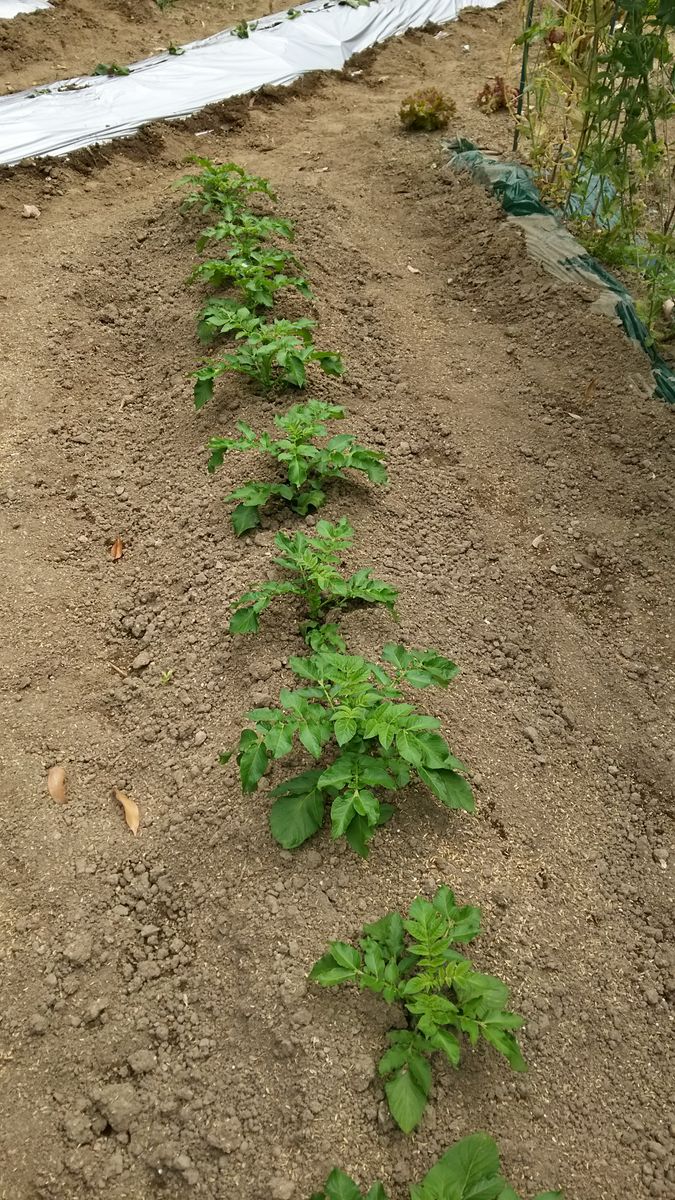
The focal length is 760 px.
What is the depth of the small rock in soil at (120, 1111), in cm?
172.7
